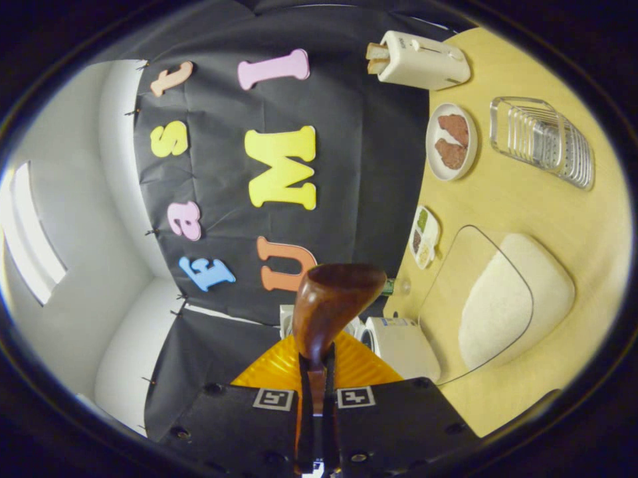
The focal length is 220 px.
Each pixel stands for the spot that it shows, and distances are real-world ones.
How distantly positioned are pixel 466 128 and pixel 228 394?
527mm

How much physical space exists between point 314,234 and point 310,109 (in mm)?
551

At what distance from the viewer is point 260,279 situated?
3.362ft

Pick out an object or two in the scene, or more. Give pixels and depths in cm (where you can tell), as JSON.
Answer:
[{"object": "chopstick holder", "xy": [541, 139]}, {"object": "toaster", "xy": [419, 60]}, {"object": "wooden spoon", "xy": [334, 299], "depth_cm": 8.2}, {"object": "plate", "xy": [450, 141], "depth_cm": 37.9}]

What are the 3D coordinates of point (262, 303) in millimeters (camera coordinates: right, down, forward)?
(-309, 401, 1082)

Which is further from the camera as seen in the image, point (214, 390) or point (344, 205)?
point (344, 205)

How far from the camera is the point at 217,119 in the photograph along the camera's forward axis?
0.659 m

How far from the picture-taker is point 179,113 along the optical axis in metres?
0.641

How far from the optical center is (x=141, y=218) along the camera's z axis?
41.40 inches

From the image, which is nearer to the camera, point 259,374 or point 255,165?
point 259,374

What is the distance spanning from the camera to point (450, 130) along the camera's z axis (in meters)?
0.358

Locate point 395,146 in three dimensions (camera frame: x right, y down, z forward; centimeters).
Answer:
(26.2, -35.7, 62.6)

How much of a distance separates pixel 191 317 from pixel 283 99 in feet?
4.700

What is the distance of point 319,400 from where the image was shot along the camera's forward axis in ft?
0.226

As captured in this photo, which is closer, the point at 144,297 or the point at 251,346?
the point at 251,346

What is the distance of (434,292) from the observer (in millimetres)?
486

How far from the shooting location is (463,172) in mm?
342

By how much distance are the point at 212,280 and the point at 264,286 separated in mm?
342
